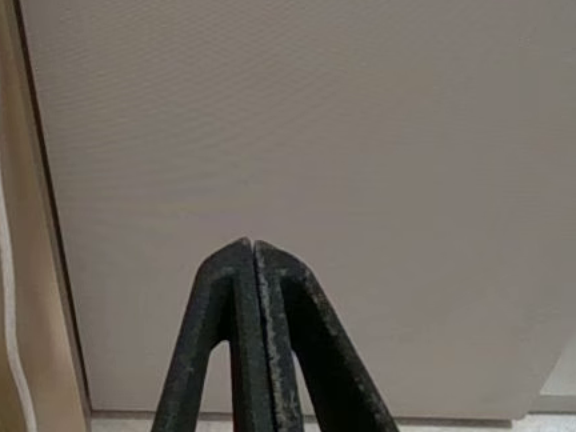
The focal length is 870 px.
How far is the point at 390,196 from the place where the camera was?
60.7cm

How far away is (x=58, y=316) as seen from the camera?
633 millimetres

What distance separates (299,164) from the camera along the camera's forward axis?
579 mm

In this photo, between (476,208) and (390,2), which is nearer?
(390,2)

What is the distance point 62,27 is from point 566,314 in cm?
45.3

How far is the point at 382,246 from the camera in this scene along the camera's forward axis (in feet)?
2.117

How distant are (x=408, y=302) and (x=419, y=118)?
19.1 centimetres

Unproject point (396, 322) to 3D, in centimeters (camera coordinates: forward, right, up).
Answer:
(71.8, 8.4, -8.8)

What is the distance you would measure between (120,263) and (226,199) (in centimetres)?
10.7

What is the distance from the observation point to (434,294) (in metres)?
0.689

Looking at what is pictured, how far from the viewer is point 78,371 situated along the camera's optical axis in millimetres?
701

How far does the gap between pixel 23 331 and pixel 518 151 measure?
0.369 m

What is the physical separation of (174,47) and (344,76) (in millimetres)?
102

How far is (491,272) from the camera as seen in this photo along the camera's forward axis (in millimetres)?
671

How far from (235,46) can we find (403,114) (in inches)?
4.54

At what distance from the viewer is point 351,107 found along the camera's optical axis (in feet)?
1.793

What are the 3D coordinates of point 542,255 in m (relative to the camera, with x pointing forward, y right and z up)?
(0.660, 0.180, -0.031)

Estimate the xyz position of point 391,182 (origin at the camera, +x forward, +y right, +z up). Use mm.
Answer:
(596, 65, 21)

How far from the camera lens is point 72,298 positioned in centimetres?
68.1
